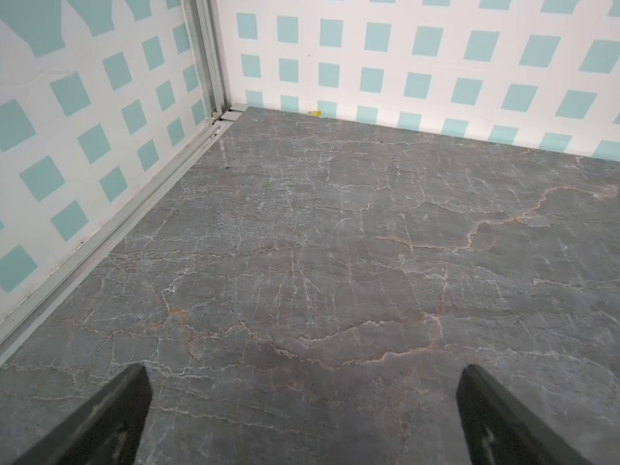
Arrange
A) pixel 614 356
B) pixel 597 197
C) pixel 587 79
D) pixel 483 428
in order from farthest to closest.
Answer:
pixel 587 79
pixel 597 197
pixel 614 356
pixel 483 428

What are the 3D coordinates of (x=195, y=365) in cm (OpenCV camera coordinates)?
(-7.3, 7.8, 20.0)

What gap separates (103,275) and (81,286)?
0.052 ft

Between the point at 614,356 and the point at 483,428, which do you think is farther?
the point at 614,356

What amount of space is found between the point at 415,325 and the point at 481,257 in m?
0.089

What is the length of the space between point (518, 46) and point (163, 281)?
433mm

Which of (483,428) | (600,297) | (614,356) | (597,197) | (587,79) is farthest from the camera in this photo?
(587,79)

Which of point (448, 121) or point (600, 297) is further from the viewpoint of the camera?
point (448, 121)

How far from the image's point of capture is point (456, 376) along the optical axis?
199 millimetres

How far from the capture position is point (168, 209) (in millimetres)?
293

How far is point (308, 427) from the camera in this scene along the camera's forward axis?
0.180 metres

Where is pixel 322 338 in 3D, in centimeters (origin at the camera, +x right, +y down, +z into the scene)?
(0.8, 6.6, 21.4)

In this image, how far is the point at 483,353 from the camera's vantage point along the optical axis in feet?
0.685

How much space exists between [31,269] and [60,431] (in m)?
0.294

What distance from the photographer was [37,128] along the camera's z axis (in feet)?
0.836

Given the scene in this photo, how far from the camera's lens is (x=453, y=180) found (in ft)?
1.072

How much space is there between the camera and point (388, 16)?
0.356 meters

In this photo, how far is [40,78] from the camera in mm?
247

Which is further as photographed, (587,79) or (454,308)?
(587,79)

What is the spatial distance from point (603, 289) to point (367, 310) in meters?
0.180

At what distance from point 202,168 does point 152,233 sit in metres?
0.097

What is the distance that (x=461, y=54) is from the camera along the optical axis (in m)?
0.363

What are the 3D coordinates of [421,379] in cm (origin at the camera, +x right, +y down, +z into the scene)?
(6.8, 8.3, 19.8)
